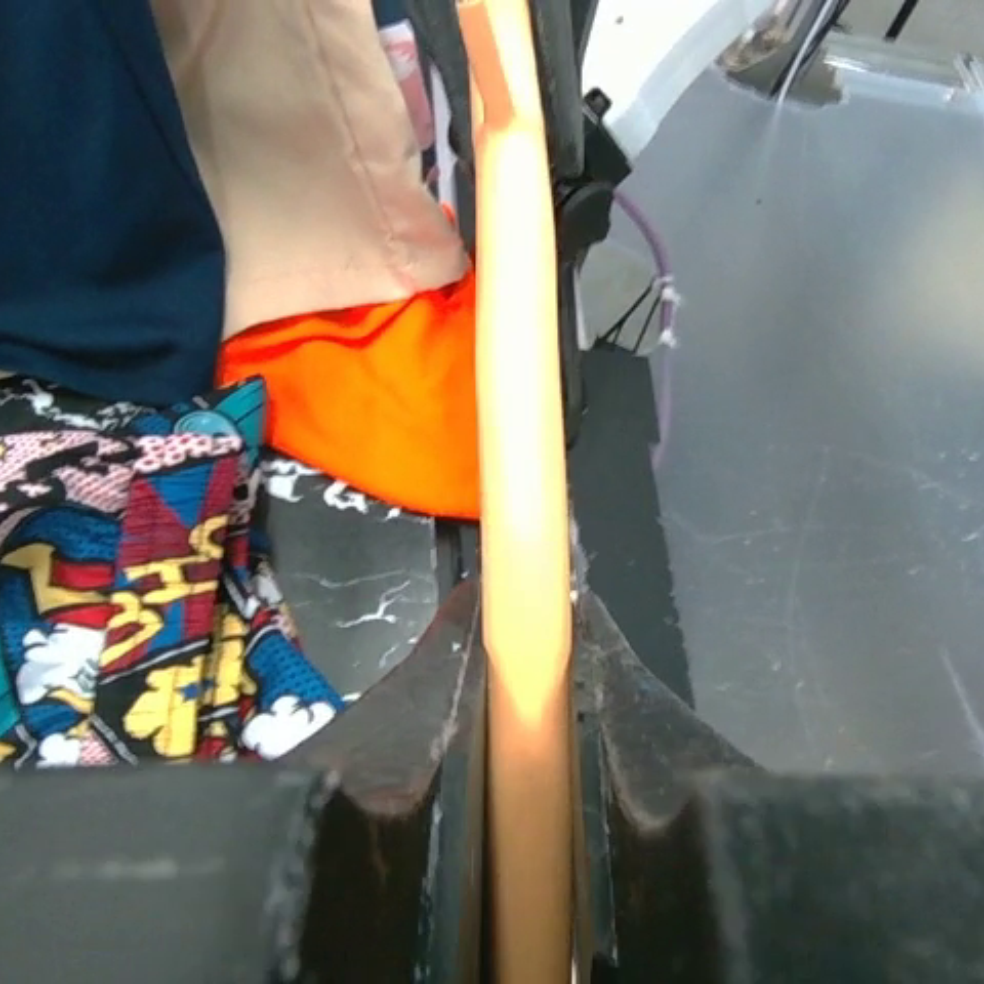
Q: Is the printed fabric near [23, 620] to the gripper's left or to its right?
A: Left, I think.
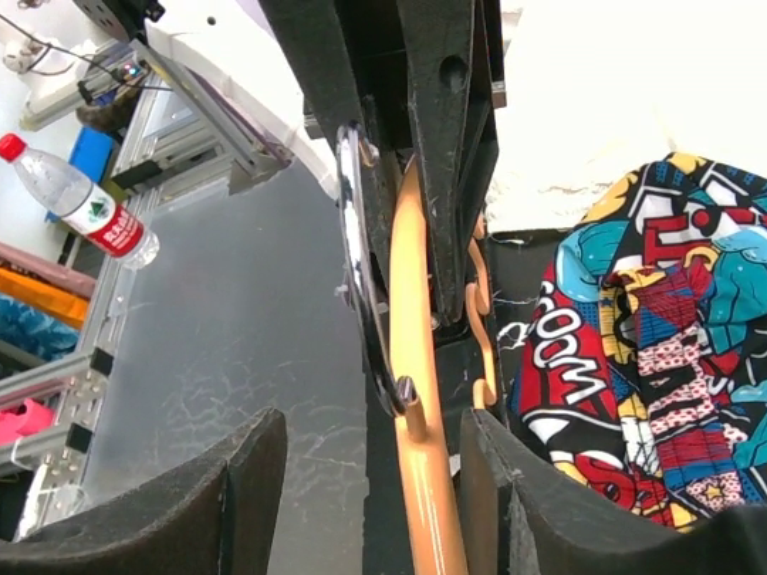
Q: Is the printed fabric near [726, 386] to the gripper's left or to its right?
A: Right, I think.
